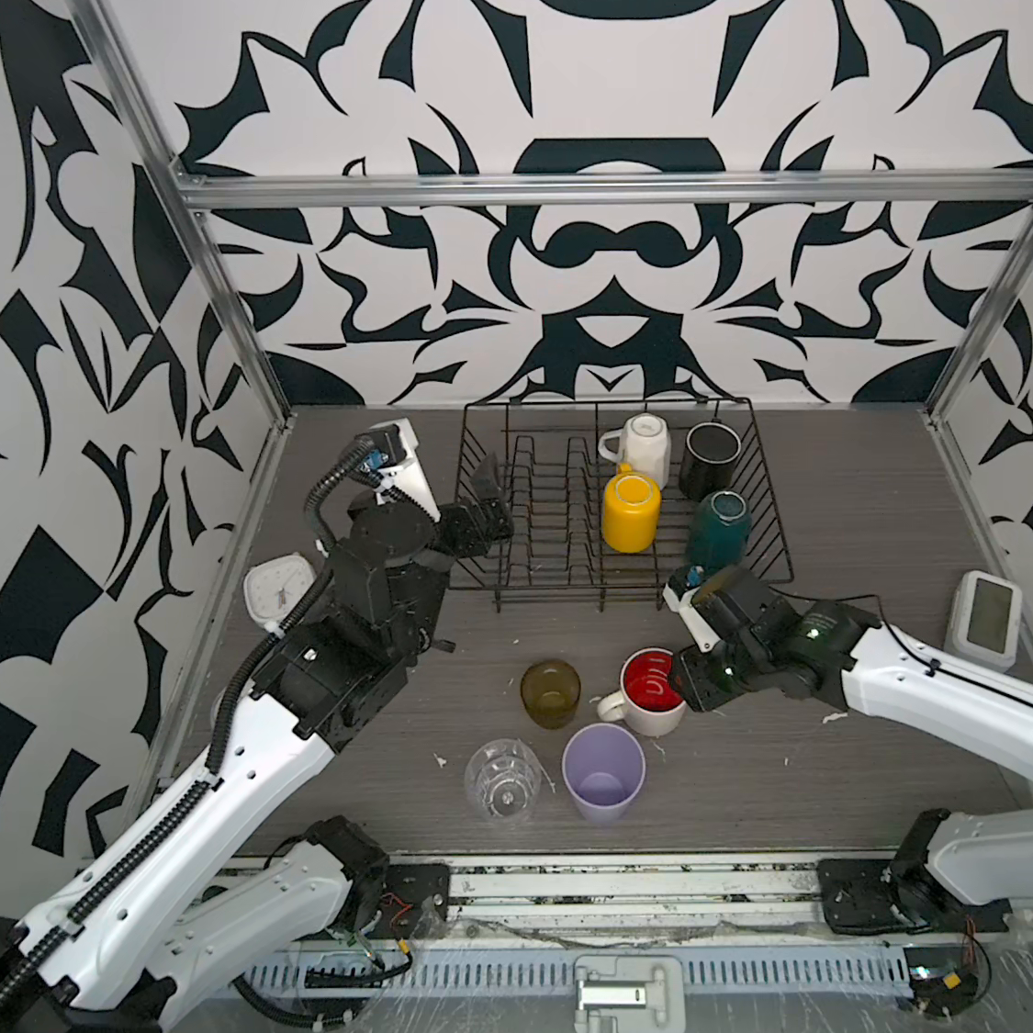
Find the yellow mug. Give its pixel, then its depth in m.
(632, 499), 0.958 m
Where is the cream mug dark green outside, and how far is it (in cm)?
(723, 517), 92.1 cm
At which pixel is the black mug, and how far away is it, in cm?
(712, 450), 101.8 cm
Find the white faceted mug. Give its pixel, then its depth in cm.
(645, 439), 101.2 cm
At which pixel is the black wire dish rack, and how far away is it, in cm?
(624, 493), 96.0 cm
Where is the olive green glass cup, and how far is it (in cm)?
(550, 691), 89.5 cm
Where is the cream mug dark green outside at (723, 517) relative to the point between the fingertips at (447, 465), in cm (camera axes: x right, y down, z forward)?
32.1, 6.4, 22.7
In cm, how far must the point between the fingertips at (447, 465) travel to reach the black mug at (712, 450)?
46.0
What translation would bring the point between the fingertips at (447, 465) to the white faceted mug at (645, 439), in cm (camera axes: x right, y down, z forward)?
22.6, -4.5, 31.8
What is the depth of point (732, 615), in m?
0.65
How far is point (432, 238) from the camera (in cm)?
103.1
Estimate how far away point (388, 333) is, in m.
1.15
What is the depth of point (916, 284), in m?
1.10
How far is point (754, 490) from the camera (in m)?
1.02
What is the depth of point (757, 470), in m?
1.02
